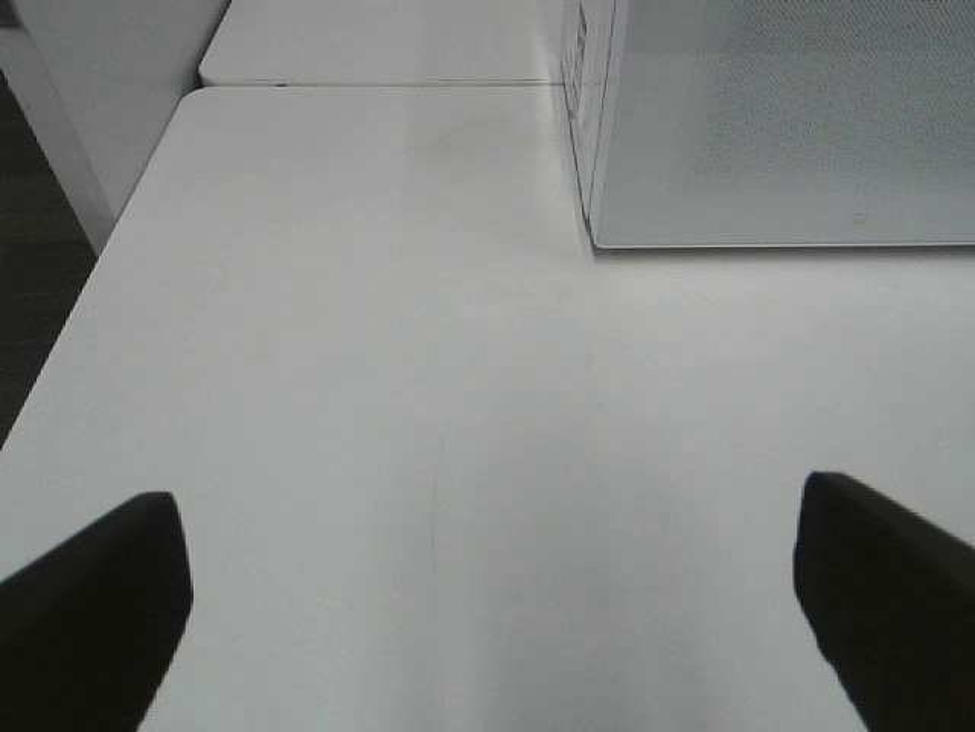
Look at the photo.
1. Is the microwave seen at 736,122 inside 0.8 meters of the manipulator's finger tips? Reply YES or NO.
YES.
